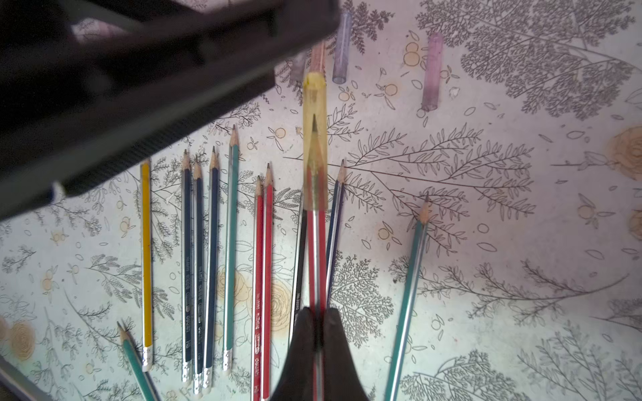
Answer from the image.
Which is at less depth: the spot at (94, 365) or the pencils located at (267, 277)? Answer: The pencils located at (267, 277)
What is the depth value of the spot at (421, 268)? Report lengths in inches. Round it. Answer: ~6 in
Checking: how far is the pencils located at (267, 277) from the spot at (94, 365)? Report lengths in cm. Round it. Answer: ~20 cm
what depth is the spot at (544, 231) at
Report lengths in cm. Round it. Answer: ~14 cm
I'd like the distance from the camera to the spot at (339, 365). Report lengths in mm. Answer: ~66 mm
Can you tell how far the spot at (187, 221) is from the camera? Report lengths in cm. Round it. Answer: ~19 cm
